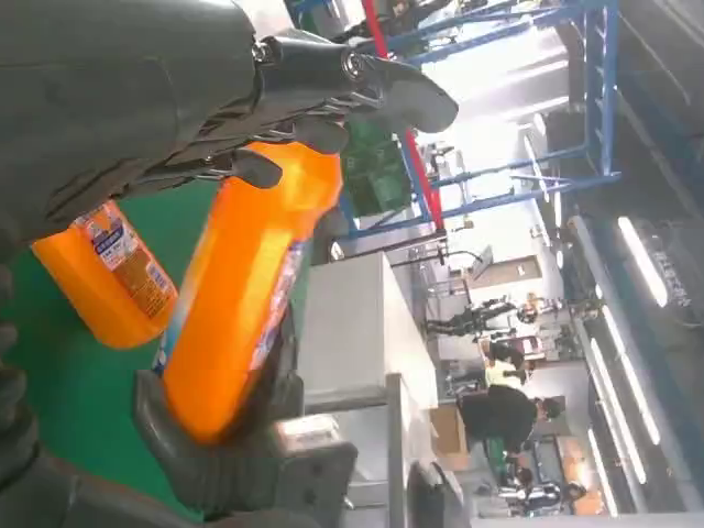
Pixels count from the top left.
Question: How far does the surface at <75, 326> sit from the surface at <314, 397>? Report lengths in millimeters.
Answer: 1197 millimetres.

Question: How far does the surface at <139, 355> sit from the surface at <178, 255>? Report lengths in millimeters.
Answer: 145 millimetres.

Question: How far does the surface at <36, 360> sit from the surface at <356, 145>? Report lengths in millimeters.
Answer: 2440 millimetres.

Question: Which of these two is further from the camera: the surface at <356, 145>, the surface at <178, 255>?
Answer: The surface at <356, 145>.

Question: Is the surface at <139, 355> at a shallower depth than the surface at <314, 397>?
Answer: Yes.

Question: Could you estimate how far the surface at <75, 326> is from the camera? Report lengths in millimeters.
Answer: 410 millimetres.

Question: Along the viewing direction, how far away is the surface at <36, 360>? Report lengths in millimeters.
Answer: 363 millimetres.

